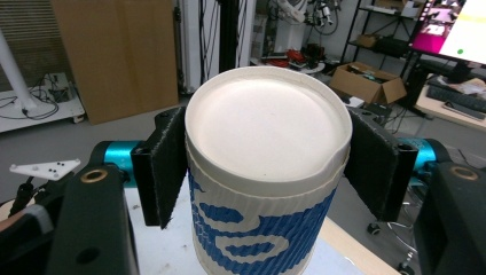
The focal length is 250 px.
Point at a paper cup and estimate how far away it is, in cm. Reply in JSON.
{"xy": [268, 147], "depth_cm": 8.6}
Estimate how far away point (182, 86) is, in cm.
231.2
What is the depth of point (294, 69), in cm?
292.4
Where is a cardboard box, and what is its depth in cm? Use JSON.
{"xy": [349, 83], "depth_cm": 250.7}
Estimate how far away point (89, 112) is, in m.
1.932
